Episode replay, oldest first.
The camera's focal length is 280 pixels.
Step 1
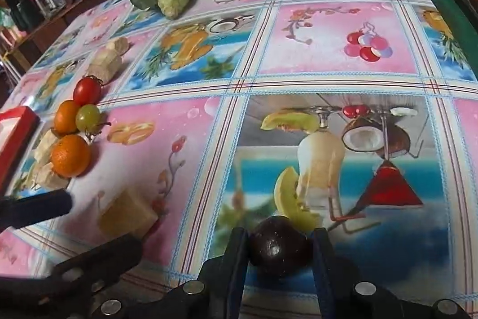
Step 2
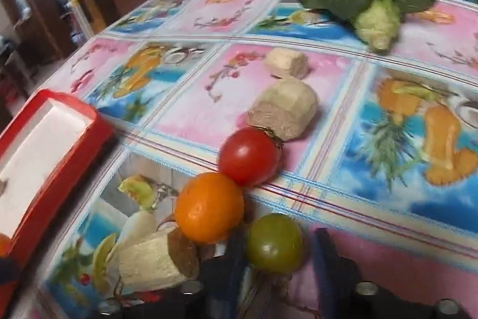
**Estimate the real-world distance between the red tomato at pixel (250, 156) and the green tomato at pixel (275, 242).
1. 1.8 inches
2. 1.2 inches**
1

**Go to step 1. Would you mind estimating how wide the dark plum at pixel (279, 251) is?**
1.0 inches

